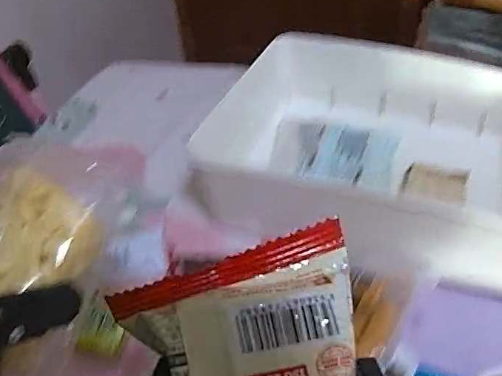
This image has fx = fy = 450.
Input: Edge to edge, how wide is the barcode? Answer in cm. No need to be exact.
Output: 1 centimetre
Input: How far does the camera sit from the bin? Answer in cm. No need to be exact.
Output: 31 centimetres
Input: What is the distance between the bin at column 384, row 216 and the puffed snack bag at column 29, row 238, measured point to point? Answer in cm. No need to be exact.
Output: 23 centimetres
